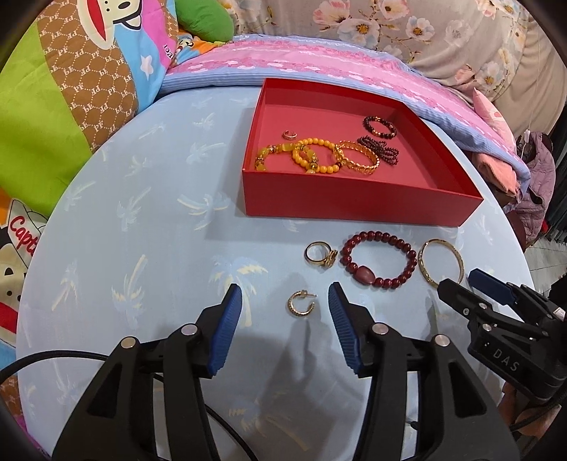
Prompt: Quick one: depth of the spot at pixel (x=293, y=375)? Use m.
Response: 0.112 metres.

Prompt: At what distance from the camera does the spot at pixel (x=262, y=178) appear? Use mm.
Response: 143 millimetres.

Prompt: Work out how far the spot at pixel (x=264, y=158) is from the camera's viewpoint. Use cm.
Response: 22.2 centimetres.

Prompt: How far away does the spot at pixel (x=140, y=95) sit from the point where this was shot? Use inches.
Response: 11.1 inches.

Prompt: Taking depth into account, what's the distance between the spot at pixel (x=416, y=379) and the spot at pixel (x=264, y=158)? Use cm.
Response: 24.6 centimetres.

